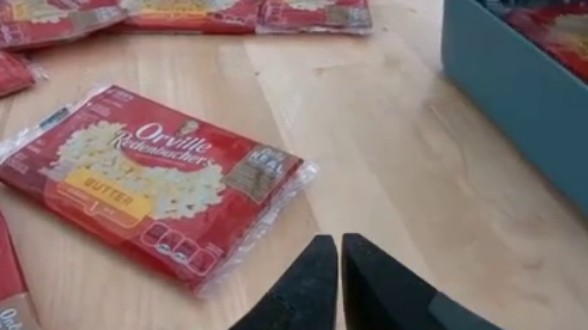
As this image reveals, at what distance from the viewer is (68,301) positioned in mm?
215

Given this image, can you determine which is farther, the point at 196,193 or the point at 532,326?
the point at 196,193

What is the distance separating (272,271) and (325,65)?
20.3cm

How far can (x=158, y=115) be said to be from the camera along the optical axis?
0.993 ft

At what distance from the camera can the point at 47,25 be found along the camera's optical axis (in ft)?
1.269

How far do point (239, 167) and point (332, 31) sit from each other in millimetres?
205

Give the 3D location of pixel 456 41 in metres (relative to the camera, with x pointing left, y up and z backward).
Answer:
(-0.114, 0.087, -0.321)

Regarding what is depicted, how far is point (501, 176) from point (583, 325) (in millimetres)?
98

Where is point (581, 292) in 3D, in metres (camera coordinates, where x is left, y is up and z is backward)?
(-0.140, -0.062, -0.219)

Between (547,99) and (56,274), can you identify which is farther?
(547,99)

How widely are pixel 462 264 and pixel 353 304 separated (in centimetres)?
15.9

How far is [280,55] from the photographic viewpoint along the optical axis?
1.264 feet

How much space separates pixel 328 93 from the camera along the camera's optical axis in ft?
1.127

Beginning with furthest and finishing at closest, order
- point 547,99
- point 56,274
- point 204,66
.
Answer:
point 204,66 → point 547,99 → point 56,274

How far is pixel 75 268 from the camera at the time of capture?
22.9 cm

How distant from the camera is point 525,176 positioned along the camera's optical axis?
0.911ft

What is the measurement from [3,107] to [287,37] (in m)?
0.233

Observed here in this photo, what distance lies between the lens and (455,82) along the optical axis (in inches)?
13.93

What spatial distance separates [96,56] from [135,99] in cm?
9.9

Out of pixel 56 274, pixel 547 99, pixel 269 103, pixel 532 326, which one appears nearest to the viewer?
pixel 532 326

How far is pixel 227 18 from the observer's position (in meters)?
0.412

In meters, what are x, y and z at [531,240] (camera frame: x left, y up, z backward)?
(-0.127, -0.041, -0.242)

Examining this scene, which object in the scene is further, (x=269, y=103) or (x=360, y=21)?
(x=360, y=21)
